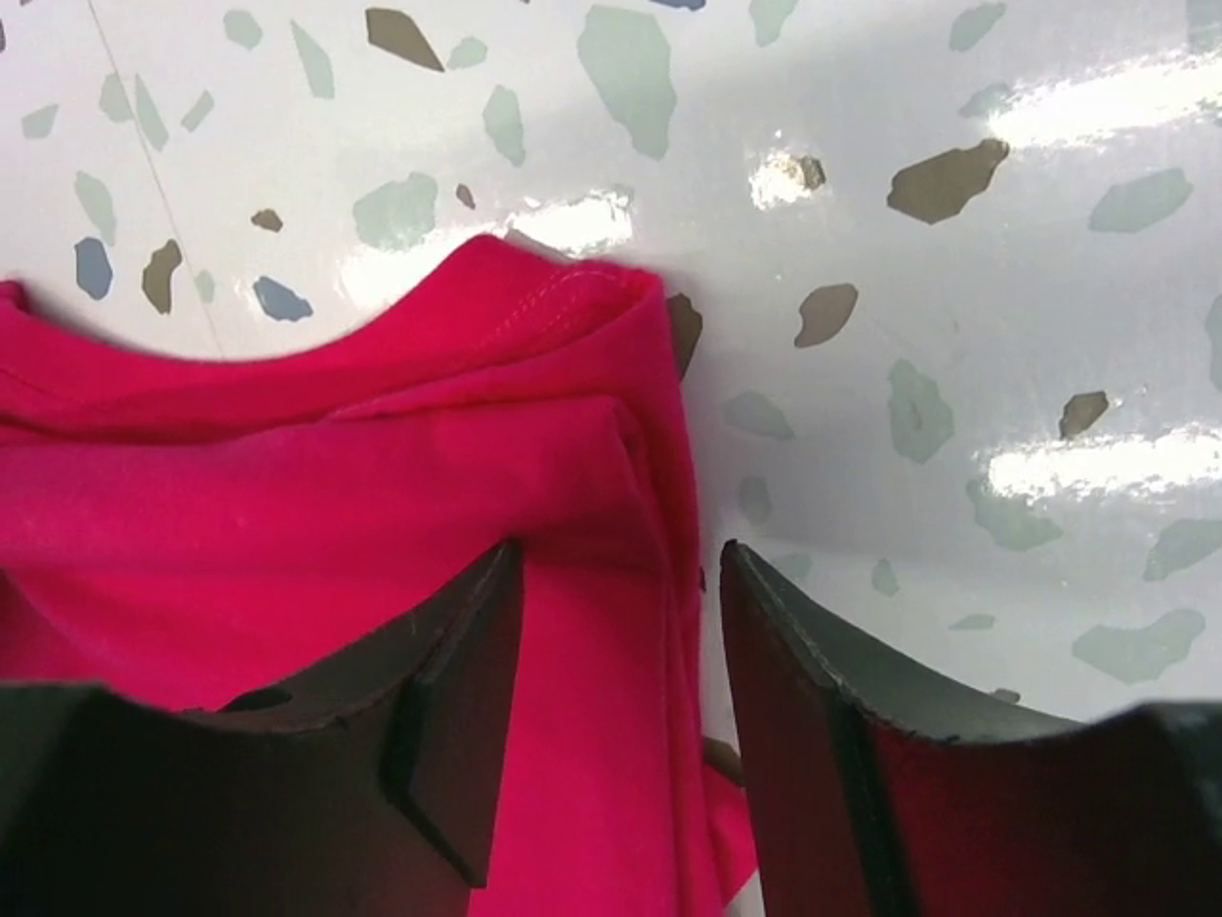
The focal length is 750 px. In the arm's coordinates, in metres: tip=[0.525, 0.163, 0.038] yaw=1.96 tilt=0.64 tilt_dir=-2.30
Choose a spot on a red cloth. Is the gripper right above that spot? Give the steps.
Red cloth: pixel (214, 524)
Spot straight below the gripper: (619, 560)
Offset right in the image ≈ -0.085 m
Offset up in the image ≈ 0.003 m
Image right, in the arm's axes = (cos(yaw), sin(yaw)) = (cos(1.96), sin(1.96)) = (-0.379, 0.925)
Image up, in the arm's axes = (-sin(yaw), cos(yaw)) = (-0.925, -0.379)
Move = offset right × image right + offset up × image up = -0.085 × (-0.379, 0.925) + 0.003 × (-0.925, -0.379) = (0.029, -0.080) m
Goal = tip + move = (0.525, 0.163) + (0.029, -0.080) = (0.554, 0.083) m
Distance to move = √(0.029² + (-0.080)²) = 0.085 m
Lined up (within 0.02 m)? 0.085 ≥ 0.02, so no
